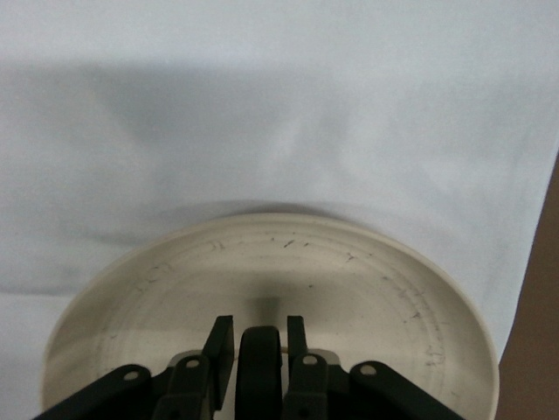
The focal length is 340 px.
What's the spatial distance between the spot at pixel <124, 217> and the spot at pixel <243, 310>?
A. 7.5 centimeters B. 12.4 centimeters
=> A. 7.5 centimeters
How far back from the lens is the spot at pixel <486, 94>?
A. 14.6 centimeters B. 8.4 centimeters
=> A. 14.6 centimeters
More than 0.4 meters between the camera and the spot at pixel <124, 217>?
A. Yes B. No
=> B. No
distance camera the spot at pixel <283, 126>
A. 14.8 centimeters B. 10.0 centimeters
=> A. 14.8 centimeters
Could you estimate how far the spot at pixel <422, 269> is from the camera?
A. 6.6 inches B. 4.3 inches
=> A. 6.6 inches
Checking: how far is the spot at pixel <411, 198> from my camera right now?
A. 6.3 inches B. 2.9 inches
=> A. 6.3 inches
